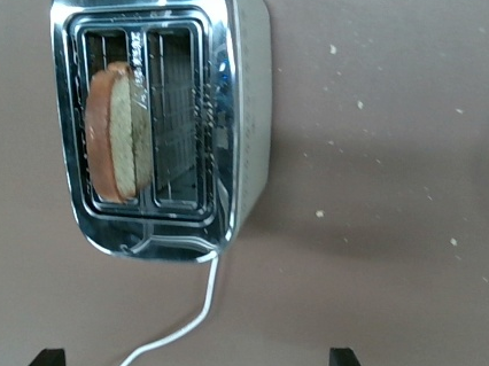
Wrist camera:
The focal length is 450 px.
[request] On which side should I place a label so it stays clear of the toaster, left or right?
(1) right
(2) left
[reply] 1
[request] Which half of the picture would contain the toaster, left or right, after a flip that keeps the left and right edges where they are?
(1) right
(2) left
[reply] 2
